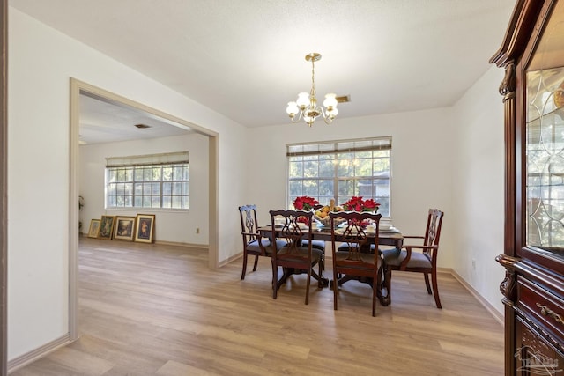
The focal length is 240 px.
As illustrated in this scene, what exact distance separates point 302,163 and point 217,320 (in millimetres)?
3073

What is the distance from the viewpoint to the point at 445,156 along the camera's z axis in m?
3.69

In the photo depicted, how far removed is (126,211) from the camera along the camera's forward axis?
19.4 ft

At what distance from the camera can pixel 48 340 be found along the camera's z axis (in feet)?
5.94

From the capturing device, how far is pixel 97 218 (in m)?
6.19

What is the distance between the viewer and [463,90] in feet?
9.98

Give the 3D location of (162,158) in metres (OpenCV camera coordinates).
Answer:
(-2.77, -0.68, 5.59)

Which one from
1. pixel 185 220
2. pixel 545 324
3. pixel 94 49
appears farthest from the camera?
pixel 185 220

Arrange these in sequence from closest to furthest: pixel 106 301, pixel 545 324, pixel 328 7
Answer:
pixel 545 324 < pixel 328 7 < pixel 106 301

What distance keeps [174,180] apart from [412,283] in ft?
16.6

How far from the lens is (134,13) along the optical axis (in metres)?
1.71

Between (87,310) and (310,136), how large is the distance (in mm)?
3865

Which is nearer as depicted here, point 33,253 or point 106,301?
point 33,253

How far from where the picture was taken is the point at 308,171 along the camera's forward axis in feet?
14.9

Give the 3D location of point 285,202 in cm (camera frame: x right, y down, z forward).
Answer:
(8, 27, 459)

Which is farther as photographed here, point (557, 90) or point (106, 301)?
point (106, 301)

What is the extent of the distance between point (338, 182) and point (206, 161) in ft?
9.33

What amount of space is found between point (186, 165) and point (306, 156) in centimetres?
279

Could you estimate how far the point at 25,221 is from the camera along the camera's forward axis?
1.70 metres

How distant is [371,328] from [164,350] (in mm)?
1714

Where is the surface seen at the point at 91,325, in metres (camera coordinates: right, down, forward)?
(-1.72, 1.24, 2.17)

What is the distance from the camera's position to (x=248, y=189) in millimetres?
4879

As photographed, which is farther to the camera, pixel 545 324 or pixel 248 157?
pixel 248 157
